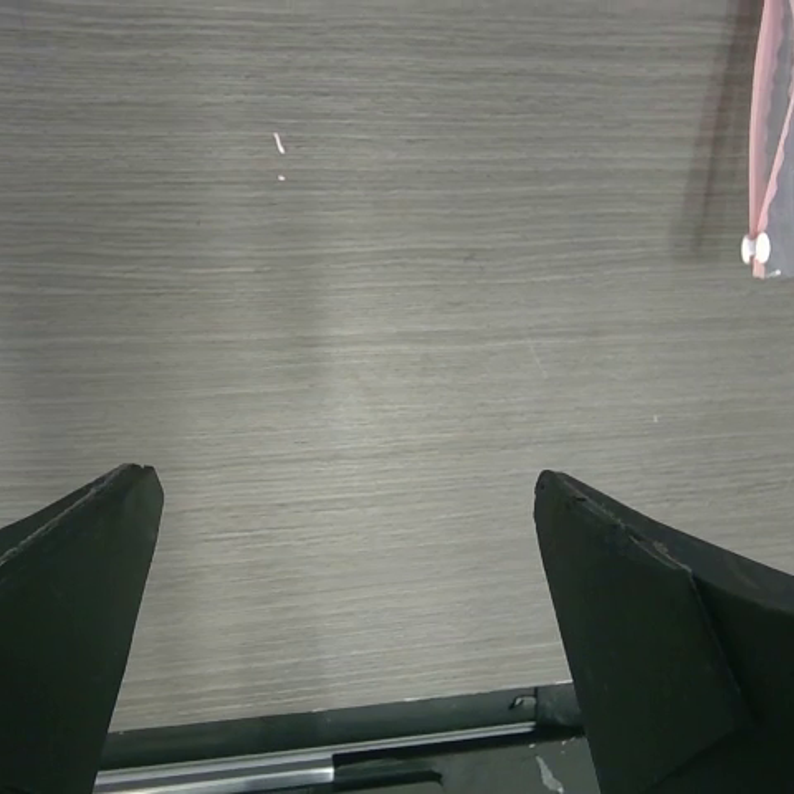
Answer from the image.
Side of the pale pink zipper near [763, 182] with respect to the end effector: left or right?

right

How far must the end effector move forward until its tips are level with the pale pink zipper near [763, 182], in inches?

9.4 in

